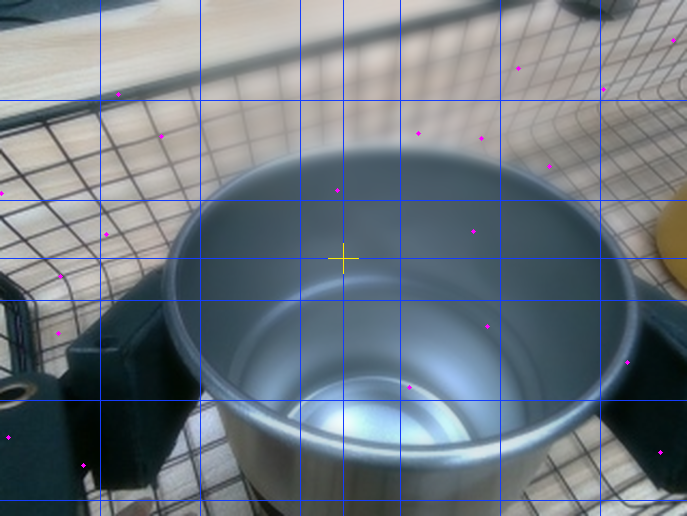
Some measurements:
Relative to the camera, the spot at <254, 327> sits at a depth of 104 mm.
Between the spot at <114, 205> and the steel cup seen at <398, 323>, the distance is 137 mm.
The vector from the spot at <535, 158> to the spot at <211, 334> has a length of 181 mm.
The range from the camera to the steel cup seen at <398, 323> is 124 mm.
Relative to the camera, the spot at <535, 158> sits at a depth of 215 mm.
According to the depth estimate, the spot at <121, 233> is 163 mm from the camera.
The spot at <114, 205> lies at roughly 194 mm from the camera.
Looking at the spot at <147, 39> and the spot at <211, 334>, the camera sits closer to the spot at <211, 334>.
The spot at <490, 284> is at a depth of 103 mm.
